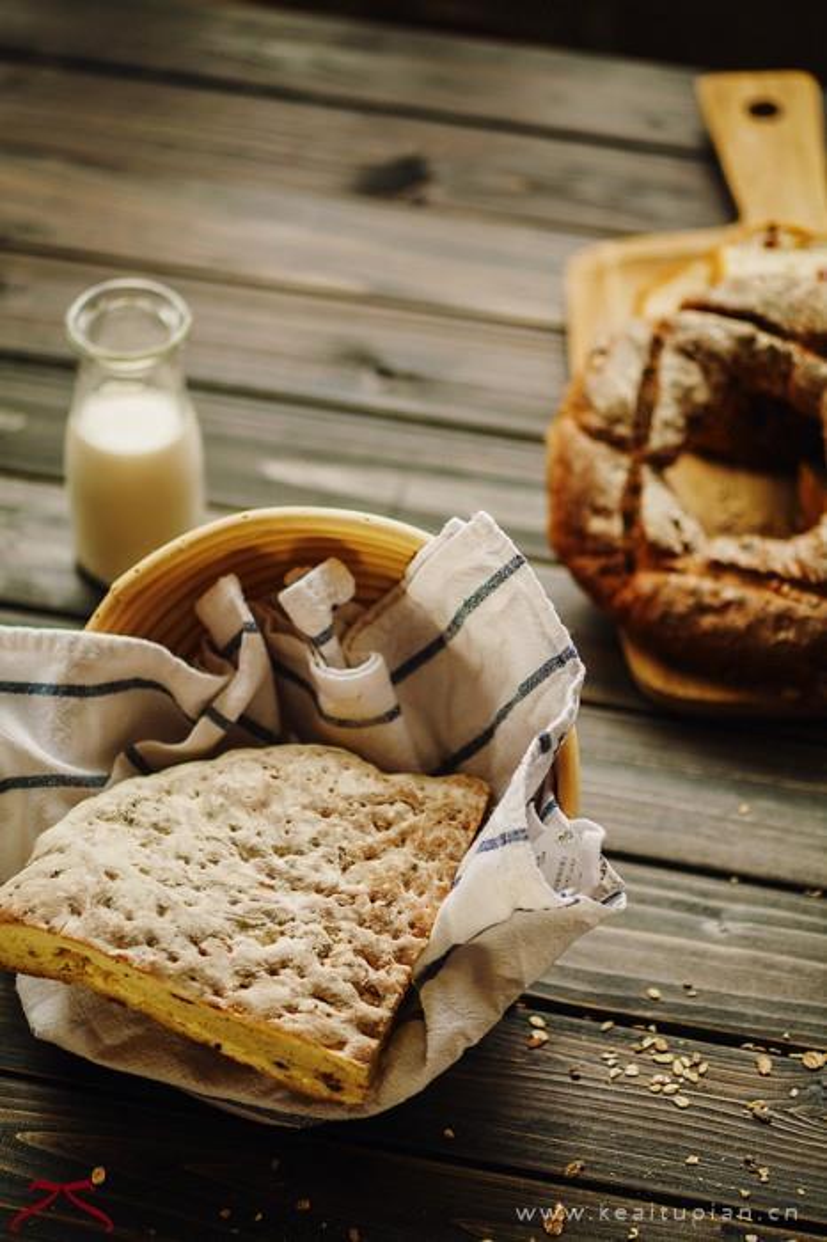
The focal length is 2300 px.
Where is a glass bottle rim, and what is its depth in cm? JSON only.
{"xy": [125, 288], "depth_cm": 103.6}
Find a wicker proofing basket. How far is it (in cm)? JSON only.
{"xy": [261, 572], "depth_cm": 94.4}
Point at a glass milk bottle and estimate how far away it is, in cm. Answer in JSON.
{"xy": [130, 424], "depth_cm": 104.8}
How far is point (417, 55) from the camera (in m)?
1.389
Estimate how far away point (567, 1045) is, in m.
0.923
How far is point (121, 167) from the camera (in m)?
1.302
